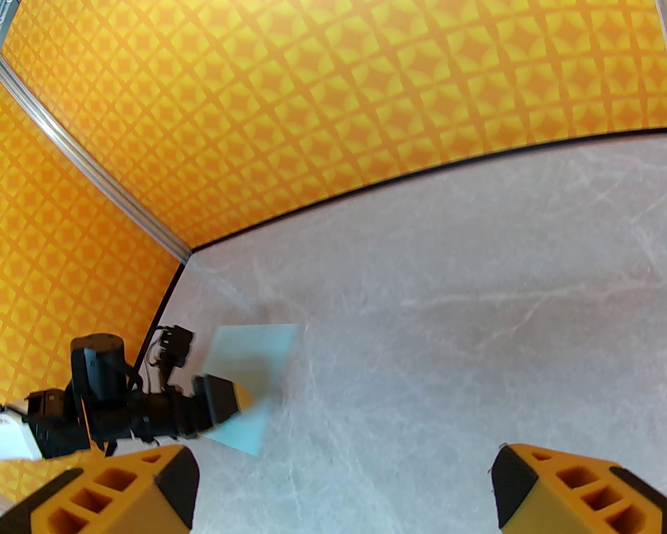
which is nearer, point (619, 297) or point (403, 96)
Format: JSON
Answer: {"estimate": "point (619, 297)"}
Guess how far point (314, 317) is from the lens. Report lengths in centimetres. Format: JSON
Answer: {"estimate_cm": 47.6}
What is the distance between the camera and point (447, 122)? Report lengths in centimetres. Format: JSON
Answer: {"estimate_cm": 46.9}
I want to know how far point (130, 432) is from the camera. Report lengths in centimetres. Format: JSON
Answer: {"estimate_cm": 32.0}
Tell me which of point (440, 124) and point (442, 455) is more distant from the lens. Format: JSON
Answer: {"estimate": "point (440, 124)"}
